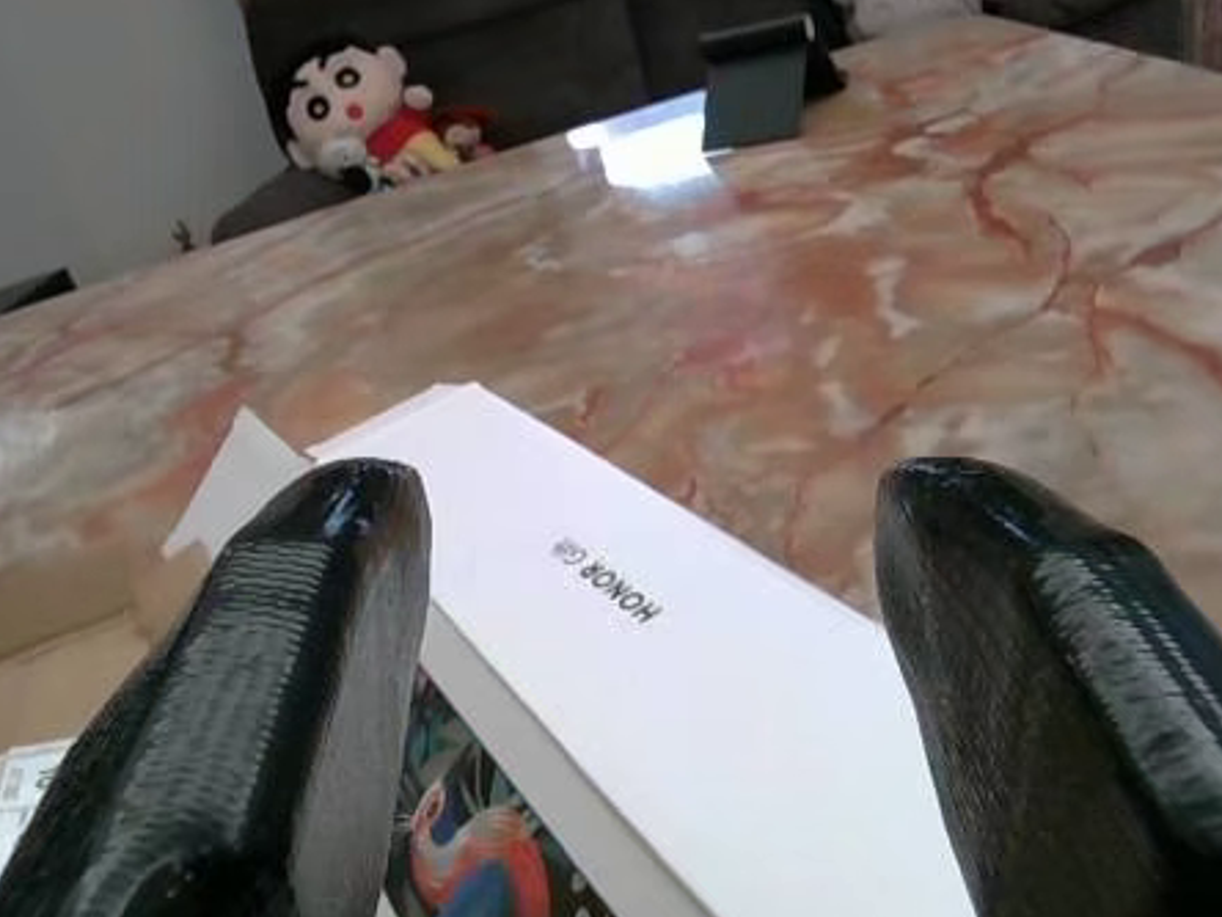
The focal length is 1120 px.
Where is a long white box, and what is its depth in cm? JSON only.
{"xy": [648, 659], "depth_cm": 20.7}
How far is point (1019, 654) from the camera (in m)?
0.072
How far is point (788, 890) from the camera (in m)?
0.152
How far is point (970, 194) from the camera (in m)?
0.496
